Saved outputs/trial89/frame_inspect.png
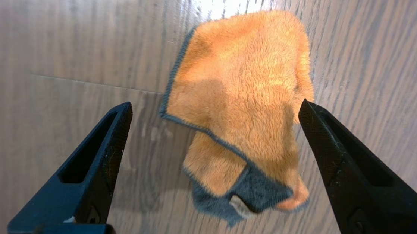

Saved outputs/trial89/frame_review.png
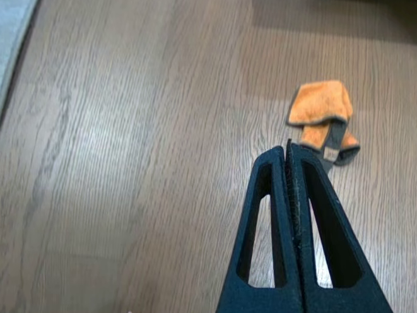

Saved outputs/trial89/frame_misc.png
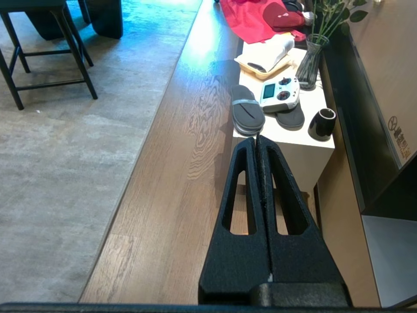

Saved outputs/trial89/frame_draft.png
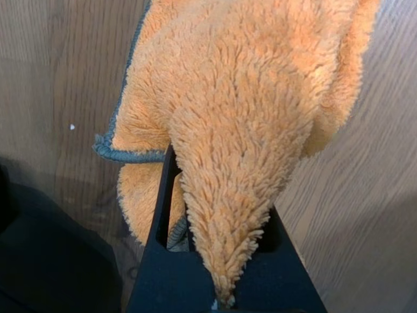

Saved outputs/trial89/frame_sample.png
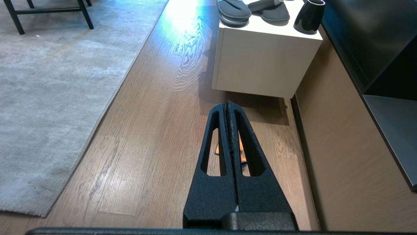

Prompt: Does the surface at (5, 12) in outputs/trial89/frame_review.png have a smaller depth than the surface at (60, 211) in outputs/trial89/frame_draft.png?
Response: No

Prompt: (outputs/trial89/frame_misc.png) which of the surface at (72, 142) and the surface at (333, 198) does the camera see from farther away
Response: surface at (72, 142)

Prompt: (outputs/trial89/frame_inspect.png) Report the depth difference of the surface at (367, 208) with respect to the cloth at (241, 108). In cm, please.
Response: -10.2

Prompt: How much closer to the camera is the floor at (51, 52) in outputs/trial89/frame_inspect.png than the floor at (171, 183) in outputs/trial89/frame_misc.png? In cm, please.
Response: 116.4

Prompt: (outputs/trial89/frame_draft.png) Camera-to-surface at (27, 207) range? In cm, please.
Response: 55.9

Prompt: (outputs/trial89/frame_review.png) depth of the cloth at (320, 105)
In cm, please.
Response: 71.4

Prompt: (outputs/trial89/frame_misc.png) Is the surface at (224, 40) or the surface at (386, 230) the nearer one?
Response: surface at (386, 230)

